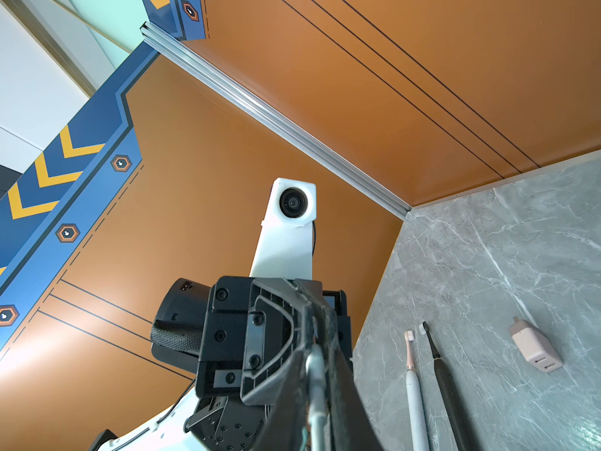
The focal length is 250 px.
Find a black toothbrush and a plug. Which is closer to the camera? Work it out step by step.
Black toothbrush: pixel (464, 437), depth ~ 35.2 cm
Plug: pixel (537, 350), depth ~ 31.1 cm
Depths: 31.1 < 35.2
Answer: plug
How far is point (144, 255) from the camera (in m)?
0.649
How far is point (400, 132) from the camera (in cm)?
60.8
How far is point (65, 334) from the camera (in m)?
0.585
